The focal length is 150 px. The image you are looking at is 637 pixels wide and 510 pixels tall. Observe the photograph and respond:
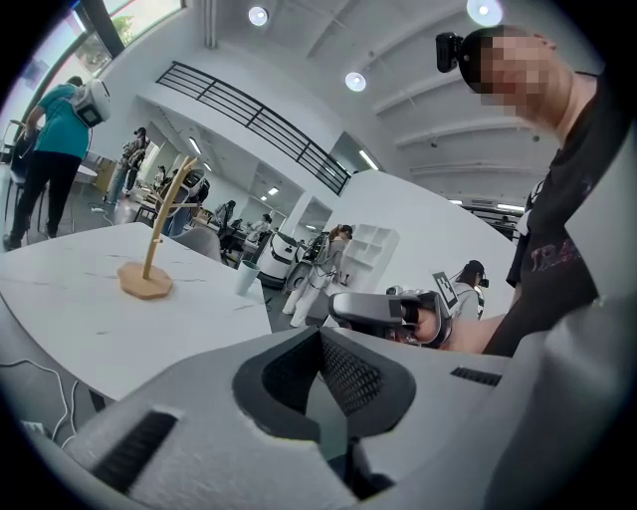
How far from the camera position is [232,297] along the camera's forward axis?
0.483m

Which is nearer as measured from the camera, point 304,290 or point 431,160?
point 304,290

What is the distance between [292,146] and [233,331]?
4.195m

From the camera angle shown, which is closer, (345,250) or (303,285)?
(303,285)

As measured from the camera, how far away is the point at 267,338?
8.4cm

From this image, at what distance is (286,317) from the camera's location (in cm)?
204.7

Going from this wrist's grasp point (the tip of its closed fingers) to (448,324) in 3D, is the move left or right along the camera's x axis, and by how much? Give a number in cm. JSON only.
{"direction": "right", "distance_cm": 14.0}

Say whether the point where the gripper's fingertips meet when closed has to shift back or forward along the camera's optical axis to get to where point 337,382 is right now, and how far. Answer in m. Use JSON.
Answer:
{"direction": "back", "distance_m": 0.034}

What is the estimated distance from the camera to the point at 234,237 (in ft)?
8.903

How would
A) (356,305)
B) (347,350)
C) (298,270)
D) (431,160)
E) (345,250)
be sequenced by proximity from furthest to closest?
1. (431,160)
2. (345,250)
3. (298,270)
4. (356,305)
5. (347,350)

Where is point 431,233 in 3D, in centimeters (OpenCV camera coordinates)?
(159.3, -27.3, 181.9)

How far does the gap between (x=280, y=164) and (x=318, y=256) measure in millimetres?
2718

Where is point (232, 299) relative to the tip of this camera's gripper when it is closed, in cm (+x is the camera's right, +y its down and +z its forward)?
(-31.0, 11.0, 36.5)

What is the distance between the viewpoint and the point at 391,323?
0.130 m

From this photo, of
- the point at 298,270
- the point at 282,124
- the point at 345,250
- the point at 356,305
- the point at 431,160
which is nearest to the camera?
the point at 356,305

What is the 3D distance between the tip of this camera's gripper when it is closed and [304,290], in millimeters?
1985

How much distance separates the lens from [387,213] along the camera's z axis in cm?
256.1

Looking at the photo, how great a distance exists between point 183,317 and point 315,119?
4.783 meters

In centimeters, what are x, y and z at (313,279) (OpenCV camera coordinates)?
(-7.2, 35.9, 201.1)

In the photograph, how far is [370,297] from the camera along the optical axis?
0.140 metres

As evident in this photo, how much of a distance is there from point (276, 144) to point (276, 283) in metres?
3.249

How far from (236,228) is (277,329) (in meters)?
2.289

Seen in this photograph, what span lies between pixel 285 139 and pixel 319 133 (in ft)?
3.215

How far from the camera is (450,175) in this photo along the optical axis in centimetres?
386.7

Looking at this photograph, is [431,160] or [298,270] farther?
[431,160]

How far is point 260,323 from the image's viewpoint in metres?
0.438

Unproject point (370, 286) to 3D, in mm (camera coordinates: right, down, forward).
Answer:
(772, 494, 2119)
